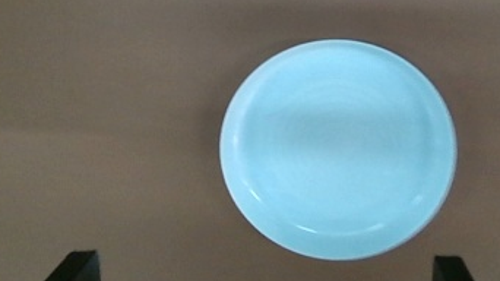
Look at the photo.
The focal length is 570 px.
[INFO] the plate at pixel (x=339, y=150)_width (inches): 7.4
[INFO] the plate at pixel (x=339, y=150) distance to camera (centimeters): 46.4
